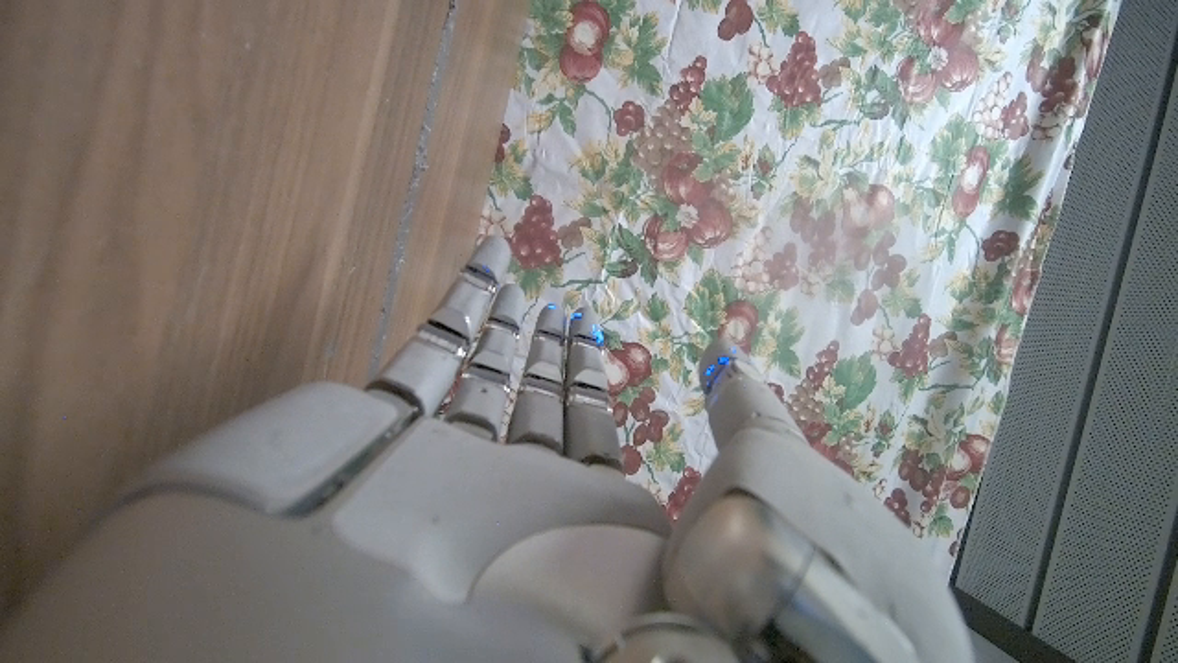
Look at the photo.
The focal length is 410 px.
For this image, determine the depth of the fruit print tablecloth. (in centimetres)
60.2 centimetres
